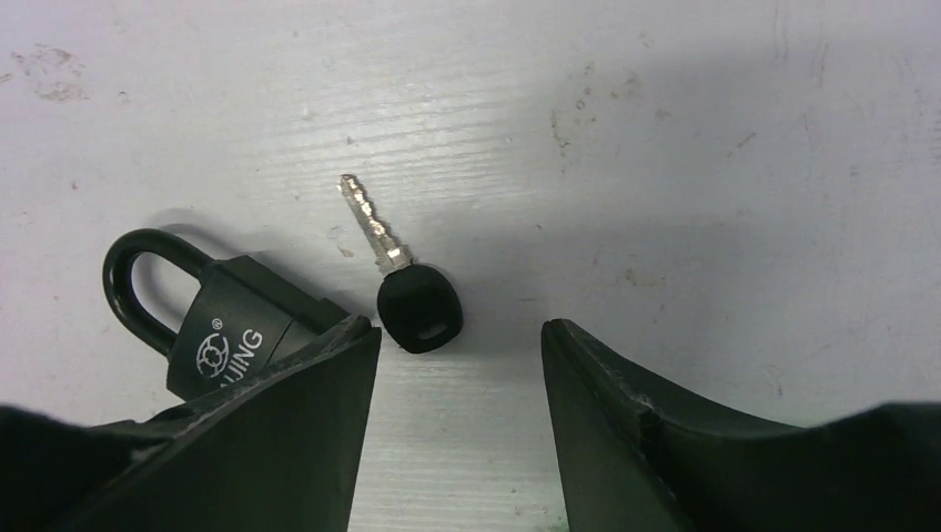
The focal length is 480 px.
In a left-right flipped copy of this picture, which side would the key at column 416, row 299 be on relative to the black padlock, right or left? left
Which image half, left or right, should the arm drop a lid in so it shares a side with the black padlock? left
